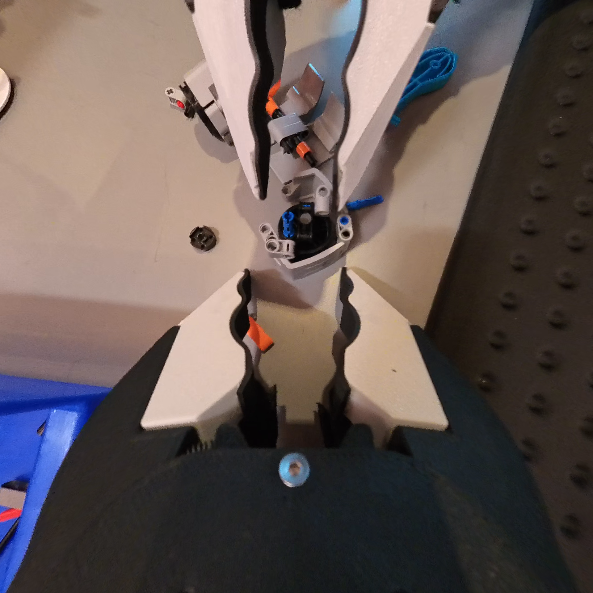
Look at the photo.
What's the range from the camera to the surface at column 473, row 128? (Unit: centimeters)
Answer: about 17.0 cm
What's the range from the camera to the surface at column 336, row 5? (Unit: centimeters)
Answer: about 19.5 cm
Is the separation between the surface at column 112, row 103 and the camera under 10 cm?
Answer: nope
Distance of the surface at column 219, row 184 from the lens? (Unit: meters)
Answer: about 0.169 m
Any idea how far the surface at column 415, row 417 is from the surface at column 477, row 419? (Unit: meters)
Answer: about 0.015 m
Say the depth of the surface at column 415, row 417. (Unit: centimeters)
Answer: about 6.2 cm
